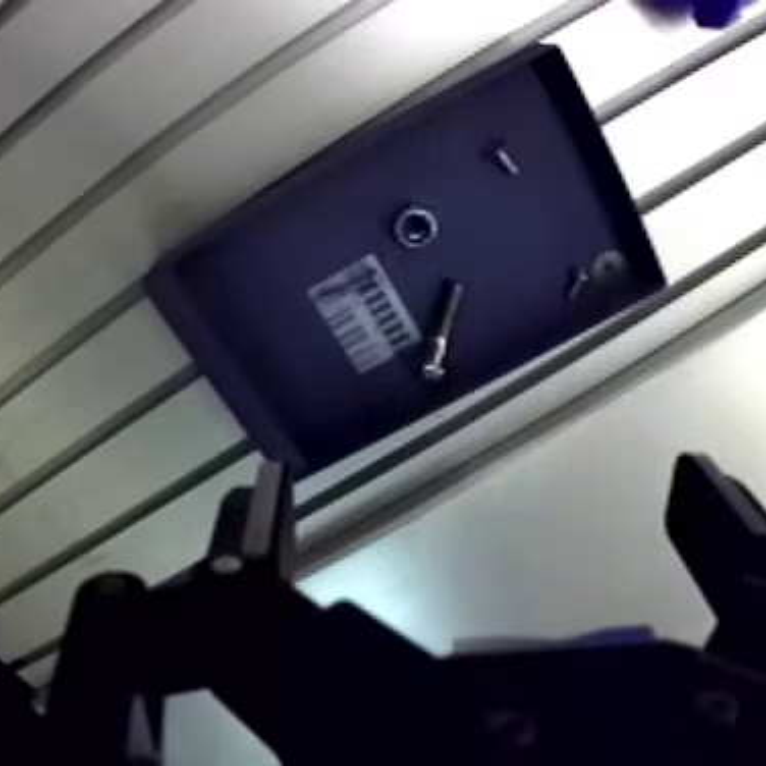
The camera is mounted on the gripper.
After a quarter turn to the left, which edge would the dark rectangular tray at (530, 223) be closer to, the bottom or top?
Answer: top
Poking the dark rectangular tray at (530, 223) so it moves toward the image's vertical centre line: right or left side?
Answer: right
